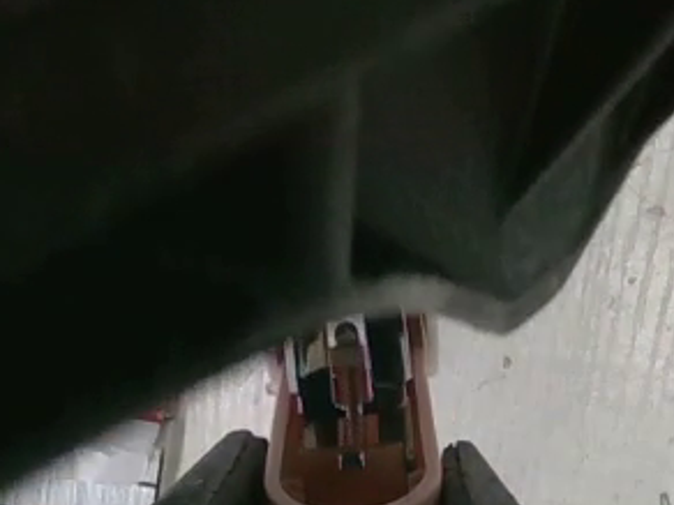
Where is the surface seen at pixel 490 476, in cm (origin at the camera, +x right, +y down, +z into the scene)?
(1.9, 2.8, 12.0)

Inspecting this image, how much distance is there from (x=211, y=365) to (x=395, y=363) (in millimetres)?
89

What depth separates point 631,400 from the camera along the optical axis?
0.687ft

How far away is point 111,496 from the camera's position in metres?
0.217

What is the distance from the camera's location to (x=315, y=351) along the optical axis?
0.126 meters

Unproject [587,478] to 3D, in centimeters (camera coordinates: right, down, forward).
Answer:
(5.5, 5.0, 21.5)

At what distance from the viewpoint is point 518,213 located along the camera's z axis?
0.093 meters

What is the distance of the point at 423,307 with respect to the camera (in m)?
0.086

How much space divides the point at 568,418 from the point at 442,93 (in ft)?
0.507

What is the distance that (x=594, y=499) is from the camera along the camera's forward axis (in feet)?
0.708

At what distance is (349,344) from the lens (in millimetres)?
127

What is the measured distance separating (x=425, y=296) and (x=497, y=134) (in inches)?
0.56

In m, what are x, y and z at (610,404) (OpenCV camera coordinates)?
(0.059, 0.033, 0.210)

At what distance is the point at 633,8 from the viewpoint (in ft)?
0.246

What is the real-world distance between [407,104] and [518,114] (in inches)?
0.73

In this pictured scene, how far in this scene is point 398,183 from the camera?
70mm
